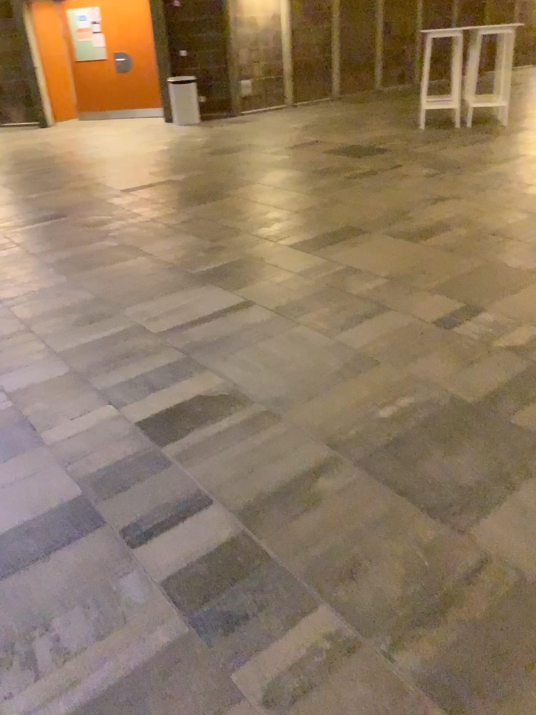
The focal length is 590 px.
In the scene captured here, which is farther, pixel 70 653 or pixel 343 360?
pixel 343 360

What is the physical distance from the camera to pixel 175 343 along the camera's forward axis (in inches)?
115

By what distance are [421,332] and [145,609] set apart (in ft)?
6.09

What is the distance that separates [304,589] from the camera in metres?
1.59

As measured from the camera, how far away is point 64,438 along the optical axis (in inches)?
88.9

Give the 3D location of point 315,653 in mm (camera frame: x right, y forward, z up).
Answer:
(117, 1419, -730)

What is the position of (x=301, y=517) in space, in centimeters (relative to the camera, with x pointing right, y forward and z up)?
(11, 183, -52)

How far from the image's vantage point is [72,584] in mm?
1641

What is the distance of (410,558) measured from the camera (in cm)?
166

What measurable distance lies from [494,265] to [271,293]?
4.58ft

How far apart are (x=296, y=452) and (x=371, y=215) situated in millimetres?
3064

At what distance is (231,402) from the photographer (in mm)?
2424

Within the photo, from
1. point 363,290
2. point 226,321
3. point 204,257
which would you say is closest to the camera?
point 226,321

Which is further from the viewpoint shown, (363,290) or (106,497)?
(363,290)

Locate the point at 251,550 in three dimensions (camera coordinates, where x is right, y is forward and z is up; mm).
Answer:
(-45, 1719, -584)

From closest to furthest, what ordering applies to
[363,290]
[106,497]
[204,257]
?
[106,497], [363,290], [204,257]

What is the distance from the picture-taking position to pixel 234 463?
6.80 ft

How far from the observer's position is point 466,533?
1.73 m

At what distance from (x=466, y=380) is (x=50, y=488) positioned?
168cm

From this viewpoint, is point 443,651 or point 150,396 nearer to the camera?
point 443,651

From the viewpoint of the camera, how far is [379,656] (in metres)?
1.40

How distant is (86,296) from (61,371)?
3.07ft

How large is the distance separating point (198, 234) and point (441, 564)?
3.38 m
